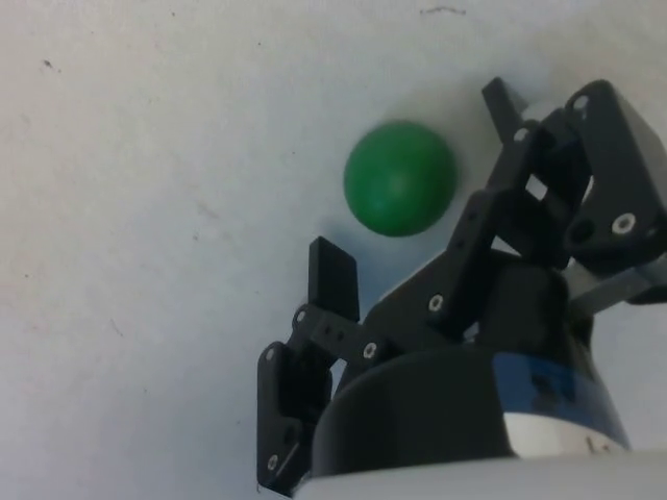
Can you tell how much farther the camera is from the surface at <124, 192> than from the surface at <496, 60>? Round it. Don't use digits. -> two inches
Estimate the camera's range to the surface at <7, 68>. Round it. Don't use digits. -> ten inches
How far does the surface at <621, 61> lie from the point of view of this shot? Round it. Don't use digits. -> nine inches
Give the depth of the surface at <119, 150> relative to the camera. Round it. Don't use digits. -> eleven inches
